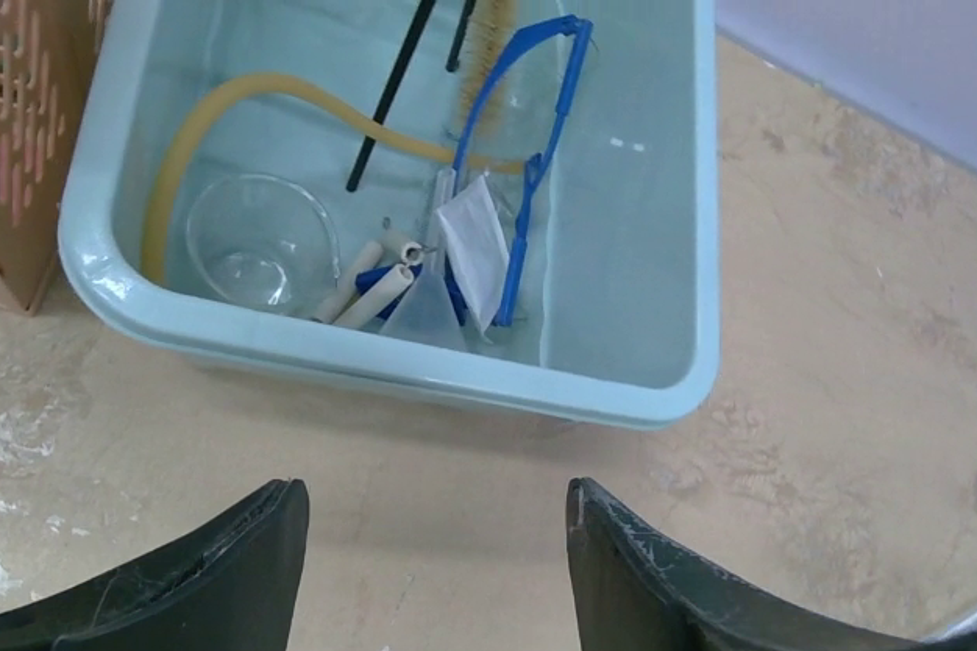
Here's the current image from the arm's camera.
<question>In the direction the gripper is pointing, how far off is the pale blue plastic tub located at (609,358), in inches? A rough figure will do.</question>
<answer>5</answer>
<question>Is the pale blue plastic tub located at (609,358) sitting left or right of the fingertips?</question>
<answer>right</answer>
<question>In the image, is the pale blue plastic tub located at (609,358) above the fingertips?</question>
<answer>yes</answer>
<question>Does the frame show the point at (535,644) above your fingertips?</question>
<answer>no</answer>
